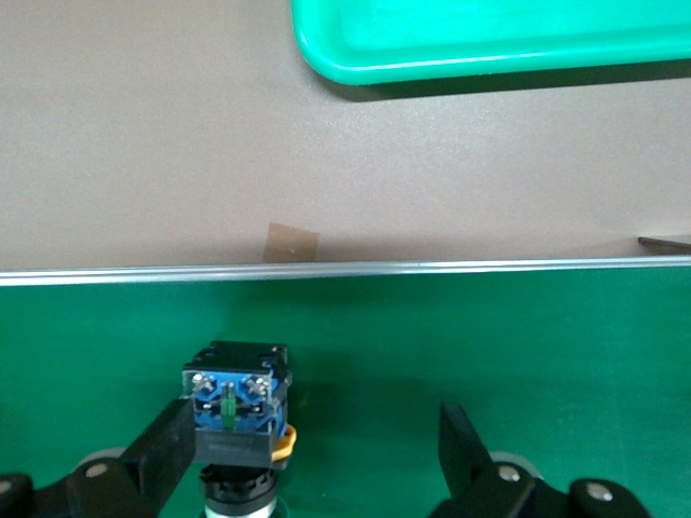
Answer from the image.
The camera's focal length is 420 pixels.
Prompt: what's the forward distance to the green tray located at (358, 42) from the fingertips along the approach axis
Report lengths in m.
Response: About 0.071m

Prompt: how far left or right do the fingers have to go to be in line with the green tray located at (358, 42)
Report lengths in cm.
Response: 1.7cm to the right

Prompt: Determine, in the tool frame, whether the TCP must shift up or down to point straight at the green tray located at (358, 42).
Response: Up

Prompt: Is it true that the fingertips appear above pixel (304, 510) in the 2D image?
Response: Yes

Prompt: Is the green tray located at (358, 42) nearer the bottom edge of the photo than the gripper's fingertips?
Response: No

